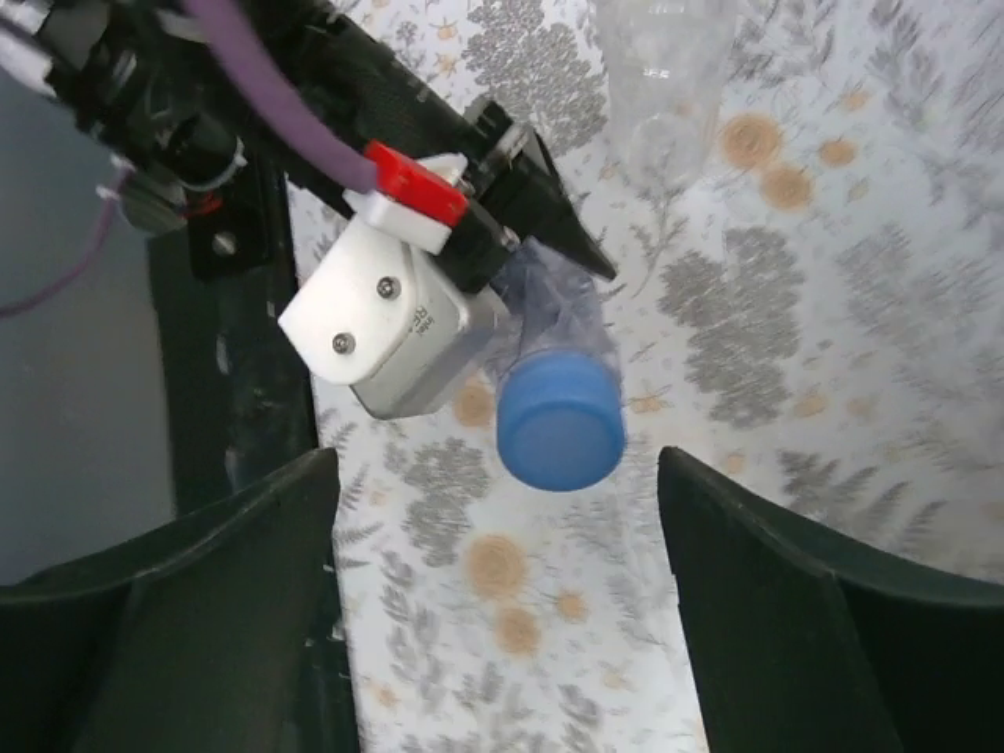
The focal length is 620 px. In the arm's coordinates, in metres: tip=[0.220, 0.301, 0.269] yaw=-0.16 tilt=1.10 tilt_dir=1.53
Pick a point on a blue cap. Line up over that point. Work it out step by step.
Blue cap: pixel (562, 421)
Spot straight below the gripper: (499, 463)
Gap right in the picture ≈ 0.017 m
Gap up in the picture ≈ 0.010 m
Picture right, in the arm's axes = (cos(yaw), sin(yaw)) = (cos(-0.16), sin(-0.16)) = (0.987, -0.159)
Picture up, in the arm's axes = (-sin(yaw), cos(yaw)) = (0.159, 0.987)
Move = gap right × picture right + gap up × picture up = 0.017 × (0.987, -0.159) + 0.010 × (0.159, 0.987) = (0.018, 0.007) m
Target = tip + move = (0.220, 0.301) + (0.018, 0.007) = (0.238, 0.308) m
Length of the move = √(0.018² + 0.007²) = 0.019 m
Lined up already (within 0.02 m)? 0.019 < 0.02, so yes
